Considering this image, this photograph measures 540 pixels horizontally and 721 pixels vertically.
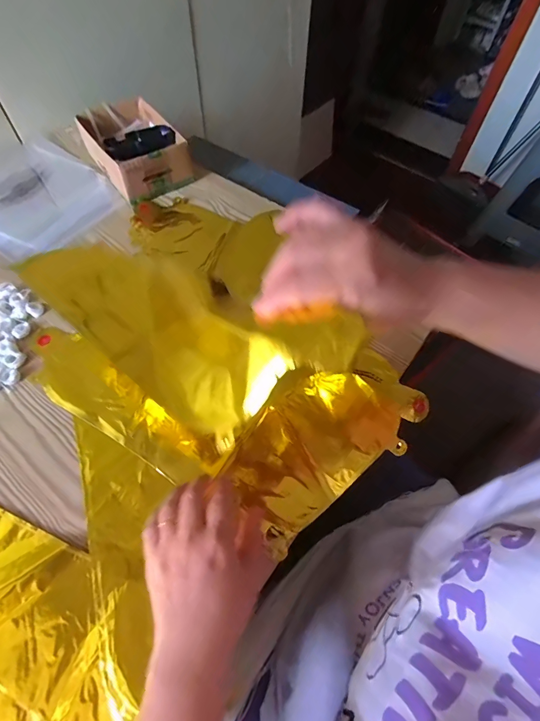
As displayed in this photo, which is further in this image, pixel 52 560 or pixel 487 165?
pixel 487 165

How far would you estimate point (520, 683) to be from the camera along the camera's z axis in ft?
0.631

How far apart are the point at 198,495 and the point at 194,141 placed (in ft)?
2.322

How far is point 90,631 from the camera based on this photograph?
302 millimetres

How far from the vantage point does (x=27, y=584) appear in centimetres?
31.7

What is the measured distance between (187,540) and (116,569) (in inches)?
3.84

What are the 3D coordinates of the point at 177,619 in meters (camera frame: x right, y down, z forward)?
(-0.064, 0.179, 0.248)

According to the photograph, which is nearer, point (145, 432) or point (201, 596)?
point (201, 596)

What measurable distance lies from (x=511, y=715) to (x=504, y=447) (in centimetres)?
46.5

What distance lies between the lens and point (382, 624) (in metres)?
0.276

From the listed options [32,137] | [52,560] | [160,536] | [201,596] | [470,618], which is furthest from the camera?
[32,137]

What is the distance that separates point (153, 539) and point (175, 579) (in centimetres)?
4.2

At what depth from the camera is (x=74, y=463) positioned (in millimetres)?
380

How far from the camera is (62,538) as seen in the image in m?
0.339

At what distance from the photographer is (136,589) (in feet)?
1.036

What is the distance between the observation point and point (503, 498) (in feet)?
1.029

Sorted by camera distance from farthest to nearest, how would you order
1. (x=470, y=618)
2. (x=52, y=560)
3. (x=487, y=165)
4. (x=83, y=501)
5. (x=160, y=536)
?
(x=487, y=165)
(x=83, y=501)
(x=52, y=560)
(x=160, y=536)
(x=470, y=618)

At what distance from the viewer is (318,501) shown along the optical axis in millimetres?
354

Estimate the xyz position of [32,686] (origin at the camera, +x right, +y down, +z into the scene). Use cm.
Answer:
(-18.6, 25.6, 28.2)

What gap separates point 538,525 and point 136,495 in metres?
0.341

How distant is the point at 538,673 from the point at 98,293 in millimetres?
432

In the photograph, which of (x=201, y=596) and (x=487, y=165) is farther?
(x=487, y=165)

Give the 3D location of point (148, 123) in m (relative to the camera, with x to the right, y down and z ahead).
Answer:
(-0.225, -0.438, 0.662)
